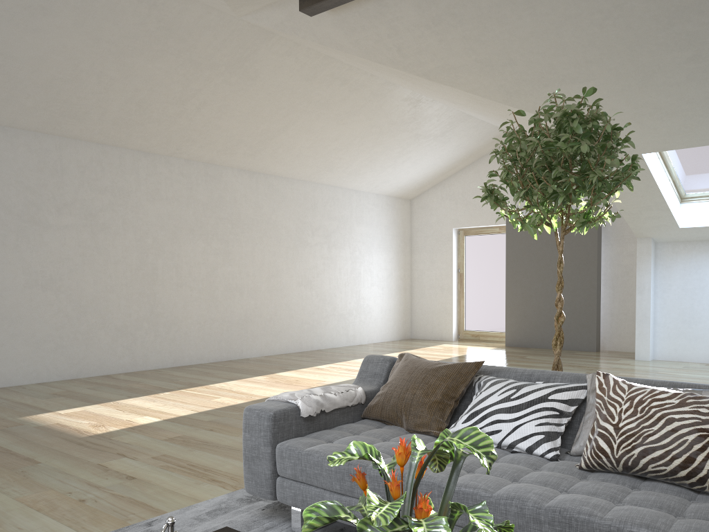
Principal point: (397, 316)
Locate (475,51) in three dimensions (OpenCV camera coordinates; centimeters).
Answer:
(73, -247, 571)

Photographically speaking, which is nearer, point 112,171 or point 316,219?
point 112,171

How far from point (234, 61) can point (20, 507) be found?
516 cm

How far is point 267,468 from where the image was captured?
2633mm

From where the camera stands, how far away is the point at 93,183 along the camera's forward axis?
7.26 m

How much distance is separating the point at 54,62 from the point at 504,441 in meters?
5.81

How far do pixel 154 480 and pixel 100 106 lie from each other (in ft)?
16.2

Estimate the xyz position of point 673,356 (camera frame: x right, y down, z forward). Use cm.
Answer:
(385, 55, 857)

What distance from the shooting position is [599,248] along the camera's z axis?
9.76m

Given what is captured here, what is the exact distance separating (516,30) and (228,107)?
3.68m

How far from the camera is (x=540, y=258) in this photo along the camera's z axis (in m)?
10.3

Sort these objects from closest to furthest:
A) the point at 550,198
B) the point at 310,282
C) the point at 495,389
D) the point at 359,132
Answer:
the point at 495,389
the point at 550,198
the point at 359,132
the point at 310,282

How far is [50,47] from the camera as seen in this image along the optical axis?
565cm

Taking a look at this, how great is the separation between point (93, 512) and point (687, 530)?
8.47ft

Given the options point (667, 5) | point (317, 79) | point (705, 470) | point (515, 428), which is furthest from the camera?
point (317, 79)

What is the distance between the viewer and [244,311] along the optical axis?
906 cm

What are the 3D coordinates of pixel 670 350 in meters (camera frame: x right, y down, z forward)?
(3.82, 0.46, 8.59)

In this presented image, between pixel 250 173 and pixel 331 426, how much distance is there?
6.98 meters

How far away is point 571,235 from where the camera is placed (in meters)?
9.94

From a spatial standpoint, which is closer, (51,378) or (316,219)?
(51,378)

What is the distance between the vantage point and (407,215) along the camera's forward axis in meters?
12.2

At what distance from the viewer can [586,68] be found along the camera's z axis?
18.4ft

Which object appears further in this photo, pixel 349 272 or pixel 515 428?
pixel 349 272
